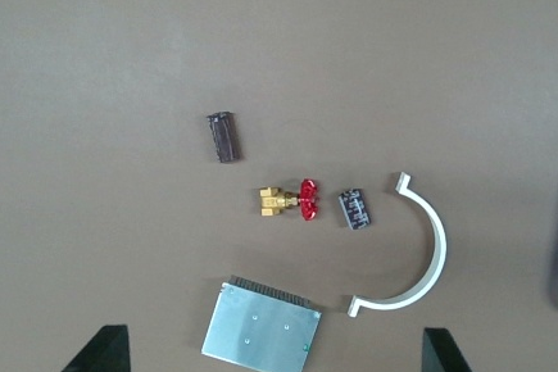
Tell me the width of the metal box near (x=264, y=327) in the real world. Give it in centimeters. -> 13.0
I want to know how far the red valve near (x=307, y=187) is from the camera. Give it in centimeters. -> 61.6
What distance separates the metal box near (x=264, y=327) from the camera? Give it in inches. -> 24.7
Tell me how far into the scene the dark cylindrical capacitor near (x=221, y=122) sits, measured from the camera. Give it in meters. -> 0.620
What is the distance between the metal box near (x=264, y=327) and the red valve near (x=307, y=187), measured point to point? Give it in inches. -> 7.3
